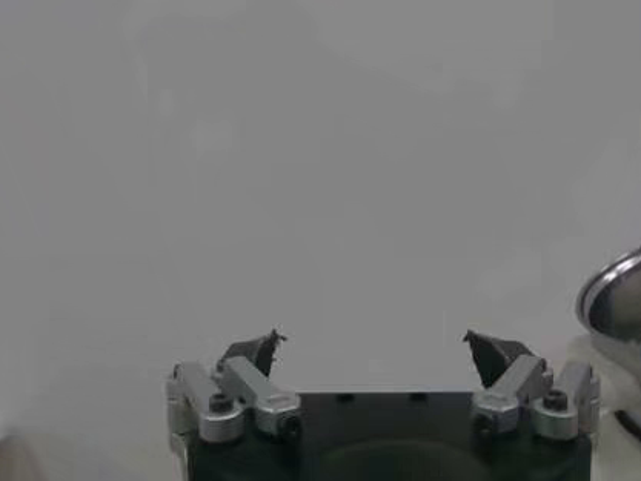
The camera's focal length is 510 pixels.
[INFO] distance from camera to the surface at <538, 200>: 0.622 metres.
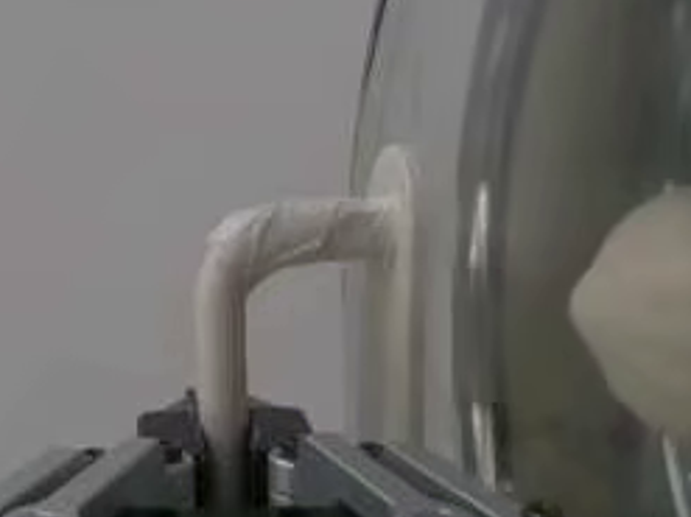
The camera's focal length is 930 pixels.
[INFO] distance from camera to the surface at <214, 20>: 0.505 metres.
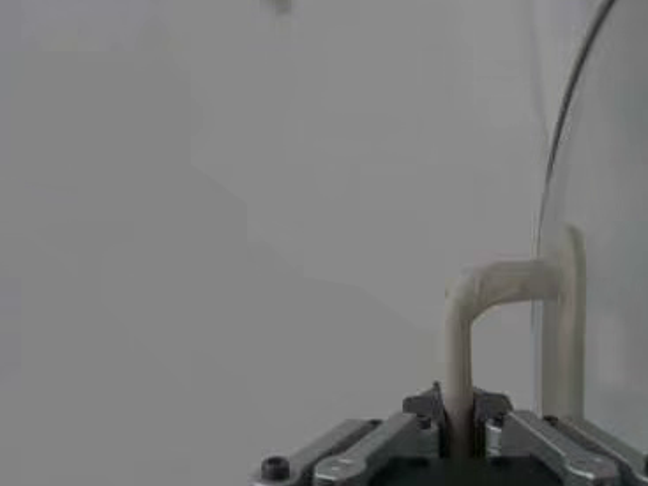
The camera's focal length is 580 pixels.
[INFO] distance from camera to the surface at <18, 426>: 0.580 metres.
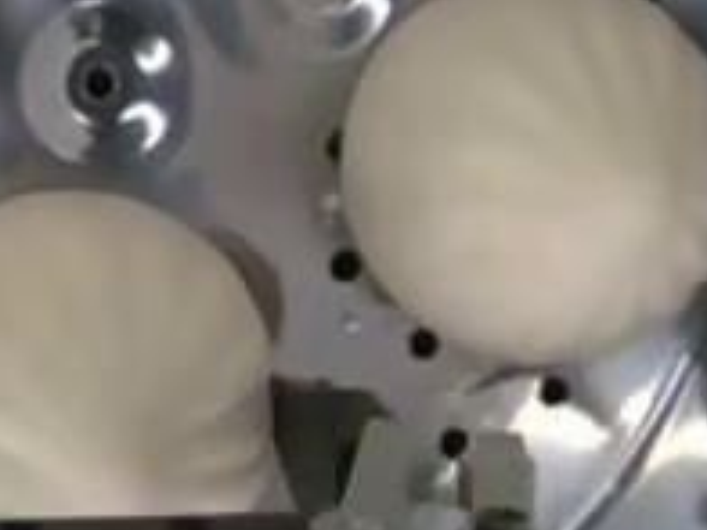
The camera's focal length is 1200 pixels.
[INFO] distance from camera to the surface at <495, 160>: 0.228 metres.
